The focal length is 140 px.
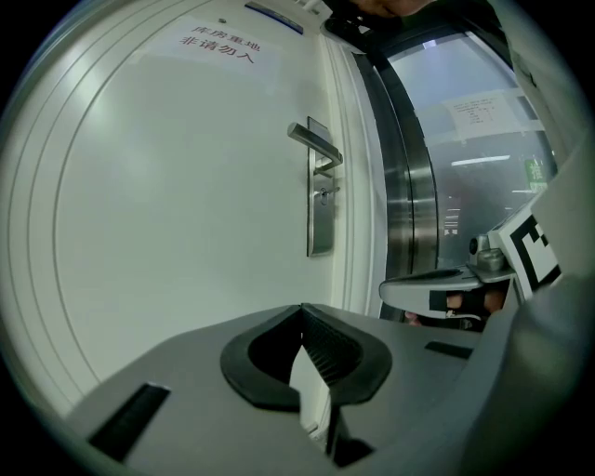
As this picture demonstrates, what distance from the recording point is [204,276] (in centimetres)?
16.8

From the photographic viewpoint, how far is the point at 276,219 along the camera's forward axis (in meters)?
0.237

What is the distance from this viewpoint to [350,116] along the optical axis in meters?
0.328

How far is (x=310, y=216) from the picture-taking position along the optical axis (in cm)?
27.9

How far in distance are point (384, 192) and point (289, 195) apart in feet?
1.379

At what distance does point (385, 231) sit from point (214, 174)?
0.539 meters

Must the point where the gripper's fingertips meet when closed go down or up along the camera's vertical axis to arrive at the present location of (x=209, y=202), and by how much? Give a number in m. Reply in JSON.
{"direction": "up", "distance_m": 0.102}

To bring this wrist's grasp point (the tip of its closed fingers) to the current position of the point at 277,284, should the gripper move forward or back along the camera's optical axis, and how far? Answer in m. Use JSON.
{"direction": "forward", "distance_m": 0.127}

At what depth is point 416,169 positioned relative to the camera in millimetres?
478

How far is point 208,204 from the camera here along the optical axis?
0.562 ft

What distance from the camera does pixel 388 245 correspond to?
49.0 centimetres

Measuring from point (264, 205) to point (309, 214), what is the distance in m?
0.098

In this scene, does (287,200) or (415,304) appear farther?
(287,200)

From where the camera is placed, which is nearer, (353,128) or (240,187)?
(240,187)

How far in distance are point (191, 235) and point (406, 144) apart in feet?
2.784

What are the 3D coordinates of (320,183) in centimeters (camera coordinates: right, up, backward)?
(4.5, 11.3, -28.2)

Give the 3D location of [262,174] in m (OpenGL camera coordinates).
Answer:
(-0.061, 0.105, -0.219)

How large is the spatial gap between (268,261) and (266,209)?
0.086 meters

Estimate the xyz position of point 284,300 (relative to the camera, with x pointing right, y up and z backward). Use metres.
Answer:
(-0.026, -0.118, -0.246)

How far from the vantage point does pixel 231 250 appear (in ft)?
0.630

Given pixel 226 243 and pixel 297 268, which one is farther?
pixel 297 268

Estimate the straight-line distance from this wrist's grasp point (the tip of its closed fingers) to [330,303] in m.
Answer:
0.250

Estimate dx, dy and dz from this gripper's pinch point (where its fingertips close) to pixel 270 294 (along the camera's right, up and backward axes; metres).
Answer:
(-0.058, -0.045, -0.119)

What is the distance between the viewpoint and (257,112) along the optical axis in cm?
20.4

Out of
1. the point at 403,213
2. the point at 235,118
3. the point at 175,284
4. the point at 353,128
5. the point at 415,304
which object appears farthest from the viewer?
the point at 403,213

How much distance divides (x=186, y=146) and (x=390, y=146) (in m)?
0.705

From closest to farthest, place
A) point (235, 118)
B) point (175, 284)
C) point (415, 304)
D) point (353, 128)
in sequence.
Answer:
1. point (415, 304)
2. point (175, 284)
3. point (235, 118)
4. point (353, 128)
